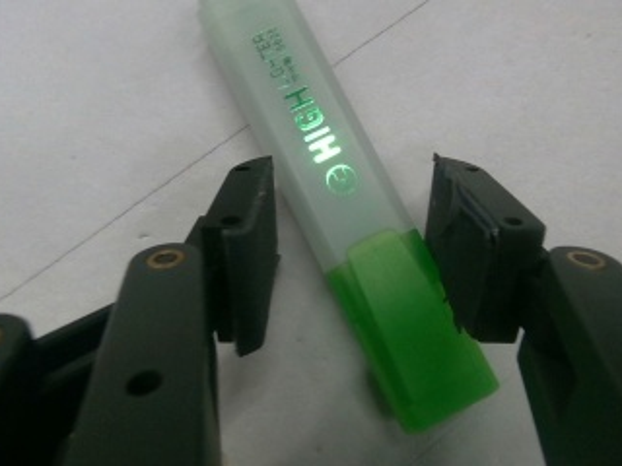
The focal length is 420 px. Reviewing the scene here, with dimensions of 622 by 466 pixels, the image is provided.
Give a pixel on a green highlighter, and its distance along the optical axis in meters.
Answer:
(341, 183), 0.096 meters

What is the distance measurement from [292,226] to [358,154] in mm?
24

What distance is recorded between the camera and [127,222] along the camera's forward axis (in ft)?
0.36

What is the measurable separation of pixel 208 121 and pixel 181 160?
0.042ft

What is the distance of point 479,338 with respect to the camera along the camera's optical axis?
0.246 ft

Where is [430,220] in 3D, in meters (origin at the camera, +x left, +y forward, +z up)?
(-0.026, 0.092, 0.003)

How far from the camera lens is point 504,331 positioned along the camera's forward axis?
0.07 m

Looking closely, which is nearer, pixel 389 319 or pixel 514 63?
pixel 389 319

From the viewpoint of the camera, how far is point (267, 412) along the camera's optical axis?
0.10m

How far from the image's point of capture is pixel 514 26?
116mm

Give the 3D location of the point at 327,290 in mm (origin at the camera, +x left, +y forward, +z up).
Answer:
(-4, 103, -14)

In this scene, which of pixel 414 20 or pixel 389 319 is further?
pixel 414 20

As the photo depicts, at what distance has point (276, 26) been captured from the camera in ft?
0.35

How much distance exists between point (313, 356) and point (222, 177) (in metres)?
0.05

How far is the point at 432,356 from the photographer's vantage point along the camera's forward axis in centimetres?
8.6

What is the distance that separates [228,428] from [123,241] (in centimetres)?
5.3

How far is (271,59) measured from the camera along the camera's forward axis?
104mm

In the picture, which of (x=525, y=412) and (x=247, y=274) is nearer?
(x=247, y=274)
